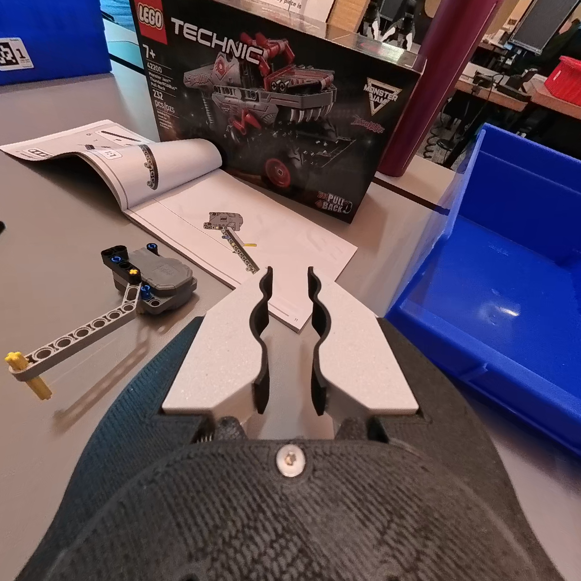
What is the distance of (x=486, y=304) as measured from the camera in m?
0.252

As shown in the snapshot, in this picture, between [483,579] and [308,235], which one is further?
[308,235]

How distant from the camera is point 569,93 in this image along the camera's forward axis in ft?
3.342

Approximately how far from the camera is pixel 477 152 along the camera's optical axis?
22.0 cm

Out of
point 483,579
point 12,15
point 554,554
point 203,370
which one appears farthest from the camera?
point 12,15

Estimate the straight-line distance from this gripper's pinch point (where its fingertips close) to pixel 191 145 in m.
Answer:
0.209

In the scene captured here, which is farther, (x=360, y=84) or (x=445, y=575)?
(x=360, y=84)

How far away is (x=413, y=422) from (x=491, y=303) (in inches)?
10.45

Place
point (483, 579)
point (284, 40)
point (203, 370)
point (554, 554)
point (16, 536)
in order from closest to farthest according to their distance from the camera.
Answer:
point (483, 579)
point (203, 370)
point (16, 536)
point (554, 554)
point (284, 40)

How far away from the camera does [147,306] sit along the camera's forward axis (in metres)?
0.160

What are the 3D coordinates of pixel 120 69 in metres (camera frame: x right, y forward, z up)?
(-0.302, 0.433, 0.393)

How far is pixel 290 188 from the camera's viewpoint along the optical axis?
287 millimetres

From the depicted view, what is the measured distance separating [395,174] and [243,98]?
0.853ft

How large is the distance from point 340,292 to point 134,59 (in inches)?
26.01

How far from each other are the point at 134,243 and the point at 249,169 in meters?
0.155

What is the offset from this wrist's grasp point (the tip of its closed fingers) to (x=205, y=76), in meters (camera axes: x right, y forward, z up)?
(-0.082, 0.083, 0.193)

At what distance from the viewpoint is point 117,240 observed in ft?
0.696

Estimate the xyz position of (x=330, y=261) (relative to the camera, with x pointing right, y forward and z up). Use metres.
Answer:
(0.040, 0.246, 0.029)

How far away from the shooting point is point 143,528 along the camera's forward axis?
0.041 metres

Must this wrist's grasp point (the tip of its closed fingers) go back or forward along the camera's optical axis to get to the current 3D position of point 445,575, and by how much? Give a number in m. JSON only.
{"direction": "back", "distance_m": 0.116}

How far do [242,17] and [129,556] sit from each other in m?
0.305

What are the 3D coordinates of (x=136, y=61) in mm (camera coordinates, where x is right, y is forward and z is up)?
(-295, 468, 438)

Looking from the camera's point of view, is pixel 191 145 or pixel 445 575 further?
pixel 191 145

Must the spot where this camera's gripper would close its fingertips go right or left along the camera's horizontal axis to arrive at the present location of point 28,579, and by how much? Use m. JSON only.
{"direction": "left", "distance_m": 0.042}

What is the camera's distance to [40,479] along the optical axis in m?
0.118

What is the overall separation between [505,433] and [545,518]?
0.149 feet

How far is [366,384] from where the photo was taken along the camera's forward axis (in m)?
0.069
